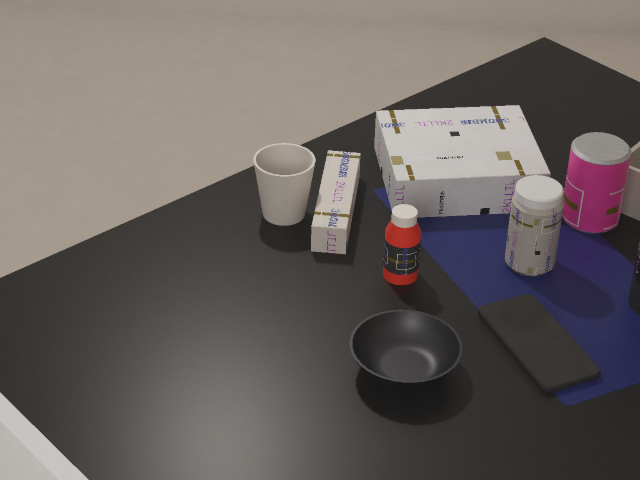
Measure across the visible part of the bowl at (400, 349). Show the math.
Real size ≈ 12.2 cm
Edges: (350, 349), (461, 349)
Size in pixels = 461 - 350 = 111 px
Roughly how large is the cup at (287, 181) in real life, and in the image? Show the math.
Real size ≈ 10.4 cm
Edges: (281, 143), (294, 223)
Size in pixels = √((294 - 281)² + (223 - 143)²) = 81 px
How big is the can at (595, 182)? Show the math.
Real size ≈ 12.5 cm
Edges: (587, 232), (604, 133)
Size in pixels = √((604 - 587)² + (232 - 133)²) = 100 px
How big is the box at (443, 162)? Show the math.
Real size ≈ 21.5 cm
Edges: (379, 165), (543, 158)
Size in pixels = √((543 - 379)² + (165 - 158)²) = 164 px
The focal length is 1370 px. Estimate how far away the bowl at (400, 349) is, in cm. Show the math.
Distance from the camera = focal length × real size / size in pixels = 1370 × 12.2 / 111 = 150.6 cm
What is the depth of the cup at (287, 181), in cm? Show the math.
Distance from the camera = focal length × real size / size in pixels = 1370 × 10.4 / 81 = 175.9 cm
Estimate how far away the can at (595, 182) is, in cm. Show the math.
Distance from the camera = focal length × real size / size in pixels = 1370 × 12.5 / 100 = 171.2 cm
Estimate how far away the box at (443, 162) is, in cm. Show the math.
Distance from the camera = focal length × real size / size in pixels = 1370 × 21.5 / 164 = 179.6 cm
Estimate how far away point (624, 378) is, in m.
1.510
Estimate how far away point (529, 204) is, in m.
1.597
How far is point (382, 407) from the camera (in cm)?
146.3
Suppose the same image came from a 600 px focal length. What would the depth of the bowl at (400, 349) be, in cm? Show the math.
Distance from the camera = focal length × real size / size in pixels = 600 × 12.2 / 111 = 65.9 cm
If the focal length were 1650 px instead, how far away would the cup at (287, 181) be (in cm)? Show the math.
Distance from the camera = focal length × real size / size in pixels = 1650 × 10.4 / 81 = 211.9 cm
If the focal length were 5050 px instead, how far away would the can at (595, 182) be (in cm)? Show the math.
Distance from the camera = focal length × real size / size in pixels = 5050 × 12.5 / 100 = 631.2 cm
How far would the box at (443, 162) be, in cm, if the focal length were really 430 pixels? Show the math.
Distance from the camera = focal length × real size / size in pixels = 430 × 21.5 / 164 = 56.4 cm
